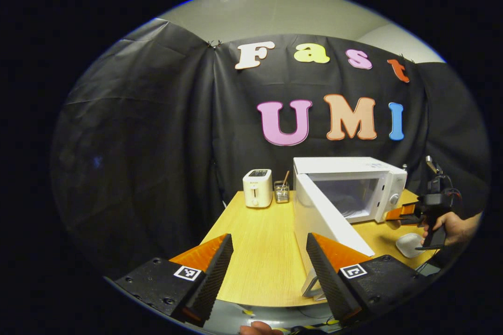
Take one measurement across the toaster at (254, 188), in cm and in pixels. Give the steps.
Actual size ≈ 13.1 cm
Endpoints: (243, 189), (272, 187)
Apparent size = √((272 - 243)² + (189 - 187)²) = 29 px
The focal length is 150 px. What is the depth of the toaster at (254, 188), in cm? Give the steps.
Depth = focal length · actual size / apparent size = 150 · 13.1 / 29 = 67.8 cm
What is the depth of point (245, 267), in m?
0.323
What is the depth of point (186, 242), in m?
0.563
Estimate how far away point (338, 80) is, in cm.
65.3
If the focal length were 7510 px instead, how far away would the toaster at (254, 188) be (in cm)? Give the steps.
Depth = focal length · actual size / apparent size = 7510 · 13.1 / 29 = 3392.4 cm
